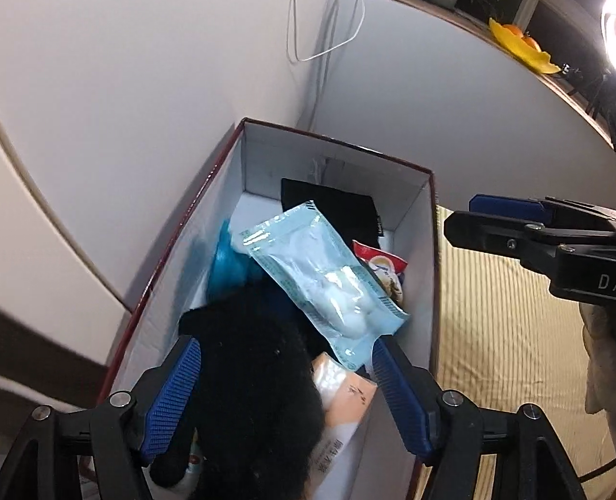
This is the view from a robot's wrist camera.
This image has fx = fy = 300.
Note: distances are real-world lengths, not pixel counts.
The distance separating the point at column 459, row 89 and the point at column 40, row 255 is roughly 72.8 centimeters.
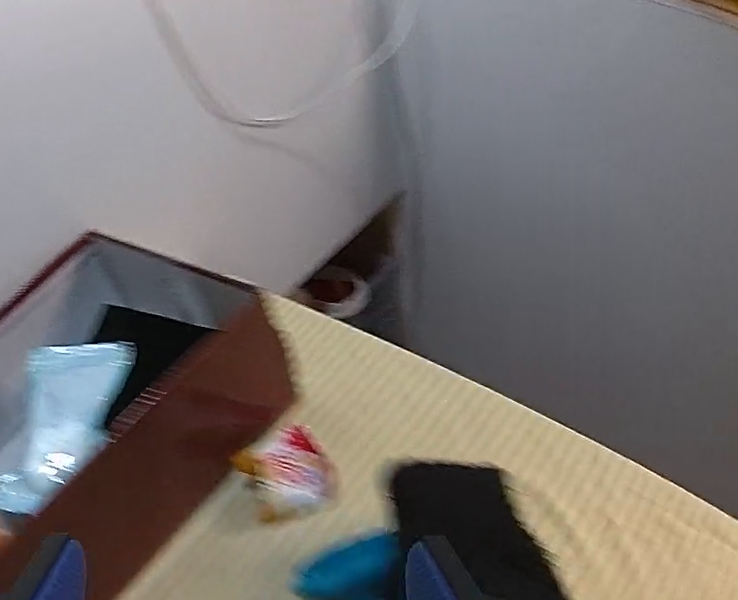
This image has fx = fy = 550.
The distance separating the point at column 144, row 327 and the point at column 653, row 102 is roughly 52.3 centimeters.
